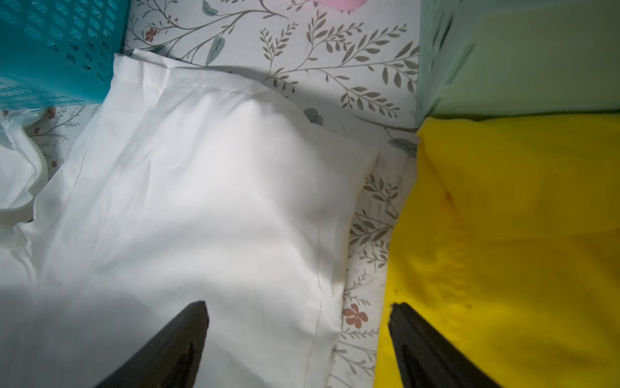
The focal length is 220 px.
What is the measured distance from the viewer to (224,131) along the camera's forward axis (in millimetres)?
190

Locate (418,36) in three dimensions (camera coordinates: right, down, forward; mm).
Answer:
(84, -103, 156)

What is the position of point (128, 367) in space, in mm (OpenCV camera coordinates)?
(-49, 47, 62)

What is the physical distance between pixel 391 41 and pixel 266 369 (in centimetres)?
24.4

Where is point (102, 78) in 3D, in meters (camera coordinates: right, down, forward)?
(-0.200, -0.105, 0.218)

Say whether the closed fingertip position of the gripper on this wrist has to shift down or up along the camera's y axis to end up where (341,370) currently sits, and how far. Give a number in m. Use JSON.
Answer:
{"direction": "down", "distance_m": 0.063}

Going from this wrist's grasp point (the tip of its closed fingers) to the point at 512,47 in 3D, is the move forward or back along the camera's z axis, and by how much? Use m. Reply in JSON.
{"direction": "back", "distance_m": 0.021}

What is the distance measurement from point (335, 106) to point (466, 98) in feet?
0.276

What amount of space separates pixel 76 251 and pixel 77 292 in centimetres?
3.8

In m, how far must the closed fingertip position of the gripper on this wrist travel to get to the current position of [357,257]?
0.068

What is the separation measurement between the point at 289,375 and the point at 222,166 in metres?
0.156

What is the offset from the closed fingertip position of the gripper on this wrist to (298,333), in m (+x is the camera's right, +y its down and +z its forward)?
(-0.003, 0.045, 0.061)

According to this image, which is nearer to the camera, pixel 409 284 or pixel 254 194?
pixel 409 284

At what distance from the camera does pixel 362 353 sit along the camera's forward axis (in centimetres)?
14.4

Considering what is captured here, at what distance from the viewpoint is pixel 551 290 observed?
116mm

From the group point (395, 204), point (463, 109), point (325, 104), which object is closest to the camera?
point (463, 109)

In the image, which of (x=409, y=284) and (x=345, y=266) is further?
(x=345, y=266)

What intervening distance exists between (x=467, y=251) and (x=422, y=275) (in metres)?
0.029

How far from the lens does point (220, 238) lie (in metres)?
0.177

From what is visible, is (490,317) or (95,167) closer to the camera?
(490,317)

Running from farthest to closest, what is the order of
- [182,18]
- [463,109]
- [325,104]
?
[182,18] → [325,104] → [463,109]

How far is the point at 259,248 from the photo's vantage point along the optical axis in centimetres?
16.8

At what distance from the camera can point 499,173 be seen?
0.312 feet

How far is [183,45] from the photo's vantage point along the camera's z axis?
0.221 meters

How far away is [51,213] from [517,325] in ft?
1.391

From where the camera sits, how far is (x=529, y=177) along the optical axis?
0.293 feet

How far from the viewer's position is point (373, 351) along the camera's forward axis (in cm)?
14.2
